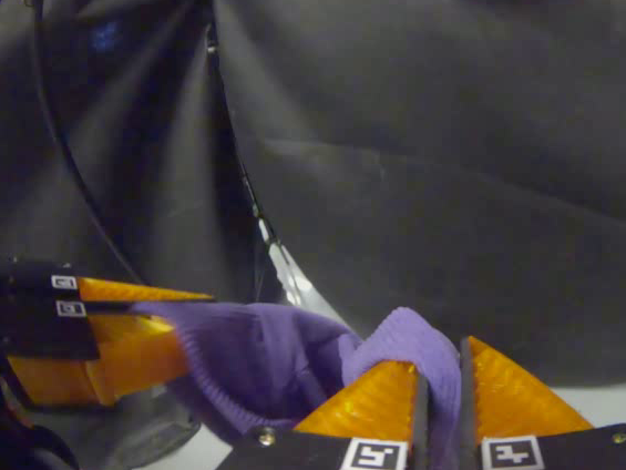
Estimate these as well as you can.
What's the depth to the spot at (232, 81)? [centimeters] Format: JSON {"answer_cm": 59.7}
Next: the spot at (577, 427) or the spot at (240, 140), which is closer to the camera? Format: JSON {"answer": "spot at (577, 427)"}
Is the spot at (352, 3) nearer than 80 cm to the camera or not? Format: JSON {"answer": true}
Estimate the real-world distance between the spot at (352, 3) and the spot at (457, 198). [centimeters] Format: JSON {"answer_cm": 36.1}
